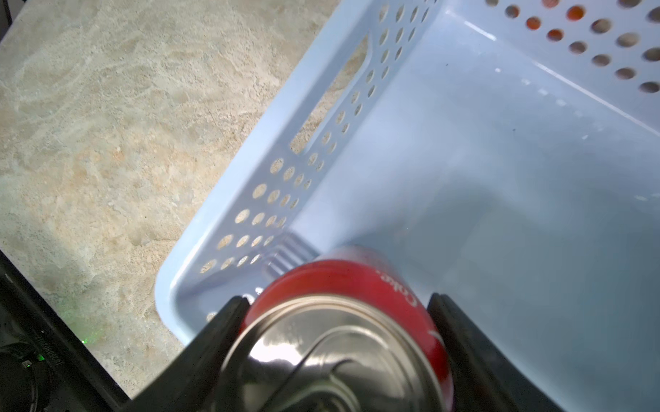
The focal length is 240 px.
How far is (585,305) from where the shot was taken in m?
0.15

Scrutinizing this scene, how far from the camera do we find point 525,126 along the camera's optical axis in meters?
0.17

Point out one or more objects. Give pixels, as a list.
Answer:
- basket (320, 116)

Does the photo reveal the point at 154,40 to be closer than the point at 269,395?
No

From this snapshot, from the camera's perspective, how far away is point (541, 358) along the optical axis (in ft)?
0.48

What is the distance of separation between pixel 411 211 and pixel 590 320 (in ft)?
0.40

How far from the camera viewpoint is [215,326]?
0.240 ft

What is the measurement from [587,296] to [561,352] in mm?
36

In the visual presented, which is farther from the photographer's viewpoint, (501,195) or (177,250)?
(501,195)

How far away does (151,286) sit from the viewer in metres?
0.20

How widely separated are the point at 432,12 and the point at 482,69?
51 mm

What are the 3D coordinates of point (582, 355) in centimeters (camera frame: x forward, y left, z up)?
(14.3, -15.3, -8.5)

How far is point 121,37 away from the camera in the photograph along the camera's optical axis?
0.25m

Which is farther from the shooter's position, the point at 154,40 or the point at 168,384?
the point at 154,40

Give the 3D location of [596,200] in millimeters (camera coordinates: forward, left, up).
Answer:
(154, -173, 4)

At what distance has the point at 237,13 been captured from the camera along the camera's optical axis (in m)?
0.23

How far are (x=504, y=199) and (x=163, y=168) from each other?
0.881 feet

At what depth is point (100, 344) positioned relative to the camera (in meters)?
0.20
